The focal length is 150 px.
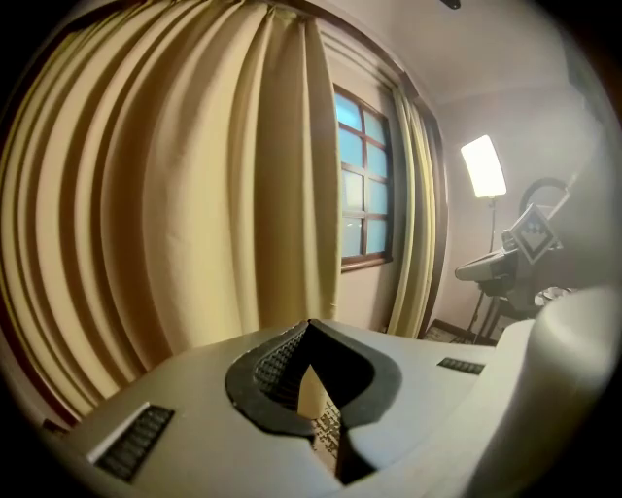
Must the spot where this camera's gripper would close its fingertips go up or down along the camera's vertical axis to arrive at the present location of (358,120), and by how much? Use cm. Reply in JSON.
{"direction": "up", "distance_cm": 85.6}

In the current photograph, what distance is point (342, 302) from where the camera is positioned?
0.815m

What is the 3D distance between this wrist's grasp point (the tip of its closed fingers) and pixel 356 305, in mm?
898

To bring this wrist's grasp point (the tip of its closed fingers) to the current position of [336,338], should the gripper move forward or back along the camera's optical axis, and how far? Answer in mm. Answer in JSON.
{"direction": "back", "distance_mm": 34}

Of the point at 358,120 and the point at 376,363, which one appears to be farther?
the point at 358,120

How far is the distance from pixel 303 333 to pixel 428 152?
150.2 centimetres

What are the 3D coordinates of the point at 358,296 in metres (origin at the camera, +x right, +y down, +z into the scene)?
(0.314, 0.323, 0.879)

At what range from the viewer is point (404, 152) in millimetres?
894

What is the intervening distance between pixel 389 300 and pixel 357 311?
392 mm

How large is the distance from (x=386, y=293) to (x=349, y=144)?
1.075m

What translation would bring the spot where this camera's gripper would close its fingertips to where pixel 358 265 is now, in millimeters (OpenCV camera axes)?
(283, 62, 725)

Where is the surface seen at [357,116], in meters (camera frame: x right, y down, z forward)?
(0.312, -0.834, 0.740)

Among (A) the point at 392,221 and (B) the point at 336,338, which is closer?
(B) the point at 336,338

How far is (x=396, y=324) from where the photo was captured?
0.925 m

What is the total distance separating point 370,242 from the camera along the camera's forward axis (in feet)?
2.921

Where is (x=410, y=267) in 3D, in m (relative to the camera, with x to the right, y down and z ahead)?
(0.739, 0.164, 0.936)

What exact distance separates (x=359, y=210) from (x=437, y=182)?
852 millimetres

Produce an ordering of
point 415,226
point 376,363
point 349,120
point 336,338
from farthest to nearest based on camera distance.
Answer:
point 415,226 → point 349,120 → point 336,338 → point 376,363

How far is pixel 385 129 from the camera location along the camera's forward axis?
2.910 ft

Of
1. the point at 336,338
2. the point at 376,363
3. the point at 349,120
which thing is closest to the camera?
the point at 376,363

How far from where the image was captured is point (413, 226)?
841 millimetres

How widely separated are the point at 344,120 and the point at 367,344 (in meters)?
1.021

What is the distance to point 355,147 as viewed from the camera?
2.467 ft

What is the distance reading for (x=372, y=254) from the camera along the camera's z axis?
35.86 inches

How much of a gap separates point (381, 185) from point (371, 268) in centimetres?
57.1

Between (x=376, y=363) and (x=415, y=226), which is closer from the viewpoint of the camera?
(x=376, y=363)

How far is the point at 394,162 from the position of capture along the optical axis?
936mm
